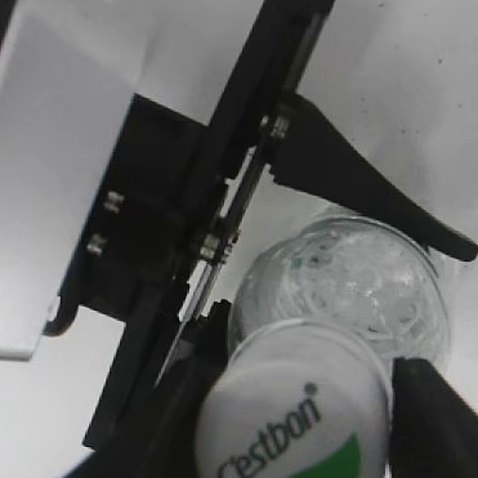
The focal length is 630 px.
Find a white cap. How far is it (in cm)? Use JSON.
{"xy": [295, 421], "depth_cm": 8.8}
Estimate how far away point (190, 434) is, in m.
0.098
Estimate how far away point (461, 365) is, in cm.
25.8
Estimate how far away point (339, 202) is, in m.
0.173
